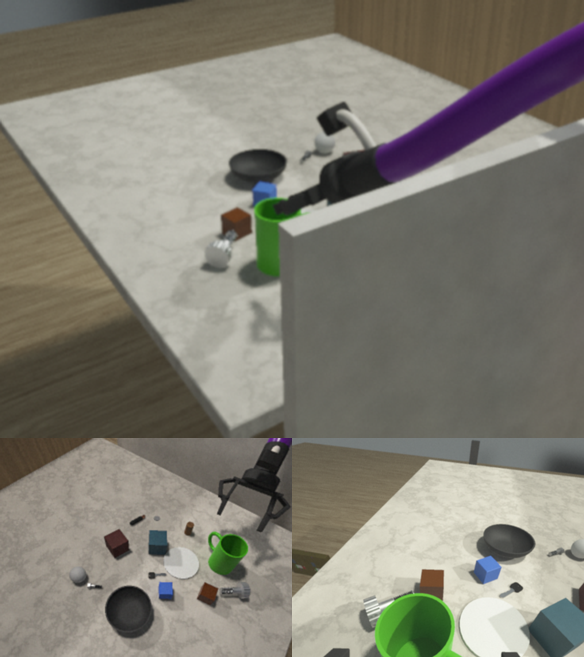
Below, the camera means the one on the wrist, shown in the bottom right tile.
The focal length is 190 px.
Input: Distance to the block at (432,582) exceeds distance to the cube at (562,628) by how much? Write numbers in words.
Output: Three inches.
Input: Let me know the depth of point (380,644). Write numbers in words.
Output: Six inches.
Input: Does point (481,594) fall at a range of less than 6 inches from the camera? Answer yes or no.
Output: No.
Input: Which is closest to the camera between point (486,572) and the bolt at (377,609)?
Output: The bolt at (377,609).
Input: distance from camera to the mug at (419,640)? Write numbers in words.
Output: Nine inches.
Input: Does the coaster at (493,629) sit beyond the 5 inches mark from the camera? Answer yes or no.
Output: Yes.
